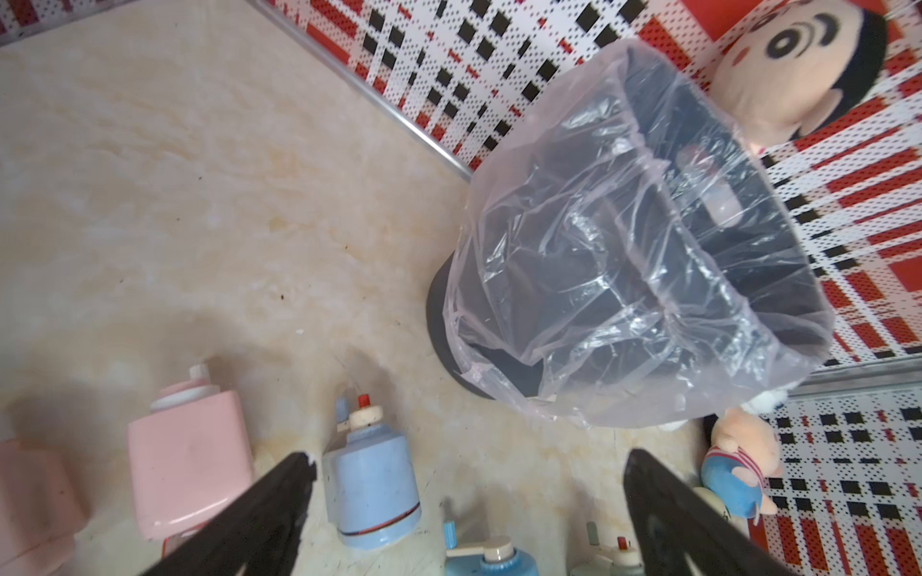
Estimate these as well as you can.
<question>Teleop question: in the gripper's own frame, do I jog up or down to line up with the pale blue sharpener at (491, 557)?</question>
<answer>down</answer>
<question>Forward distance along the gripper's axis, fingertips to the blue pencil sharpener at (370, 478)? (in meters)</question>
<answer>0.082</answer>
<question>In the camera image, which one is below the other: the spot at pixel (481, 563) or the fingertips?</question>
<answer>the spot at pixel (481, 563)</answer>
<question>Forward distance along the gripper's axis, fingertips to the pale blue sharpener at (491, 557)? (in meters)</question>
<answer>0.083</answer>
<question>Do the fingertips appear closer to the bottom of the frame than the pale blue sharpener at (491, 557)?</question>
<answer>no</answer>
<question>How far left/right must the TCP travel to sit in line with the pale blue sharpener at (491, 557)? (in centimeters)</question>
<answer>2.1 right</answer>
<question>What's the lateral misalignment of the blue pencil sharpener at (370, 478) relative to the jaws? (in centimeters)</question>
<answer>6.7 left</answer>
